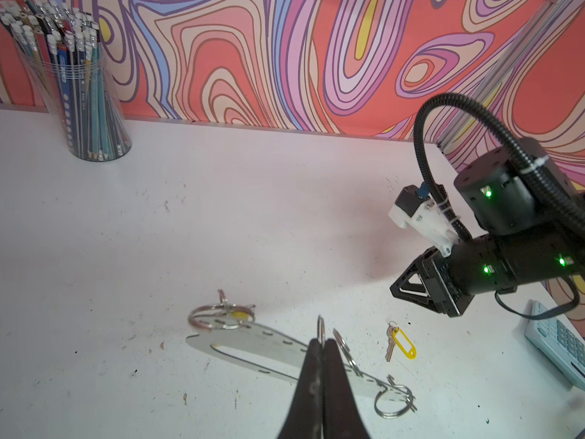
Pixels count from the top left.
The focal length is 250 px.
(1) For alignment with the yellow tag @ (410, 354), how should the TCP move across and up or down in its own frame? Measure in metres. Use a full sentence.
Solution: To line the gripper up with the yellow tag @ (410, 354) in its own frame, it should move 0.148 m to the right and 0.278 m down.
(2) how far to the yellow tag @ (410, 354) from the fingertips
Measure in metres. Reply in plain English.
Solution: Straight-line range from the fingertips to the yellow tag @ (410, 354): 0.372 m.
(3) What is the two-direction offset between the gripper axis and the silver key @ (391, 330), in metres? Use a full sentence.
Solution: In gripper coordinates, pointing the fingers straight at the silver key @ (391, 330) calls for a shift of 0.120 m to the right and 0.256 m down.
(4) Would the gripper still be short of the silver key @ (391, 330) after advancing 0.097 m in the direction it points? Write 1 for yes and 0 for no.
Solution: 1
